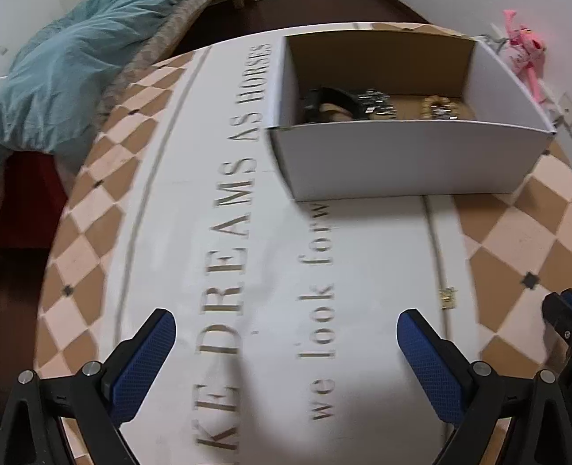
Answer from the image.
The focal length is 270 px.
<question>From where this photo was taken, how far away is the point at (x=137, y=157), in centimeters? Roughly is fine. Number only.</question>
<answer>25</answer>
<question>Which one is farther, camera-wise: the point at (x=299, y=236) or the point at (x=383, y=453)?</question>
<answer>point at (x=299, y=236)</answer>
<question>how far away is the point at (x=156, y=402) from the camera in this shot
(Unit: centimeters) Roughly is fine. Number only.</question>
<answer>14</answer>
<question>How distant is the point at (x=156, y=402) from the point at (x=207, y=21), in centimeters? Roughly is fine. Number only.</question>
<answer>232</answer>
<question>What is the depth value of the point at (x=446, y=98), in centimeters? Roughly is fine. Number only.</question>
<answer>20</answer>
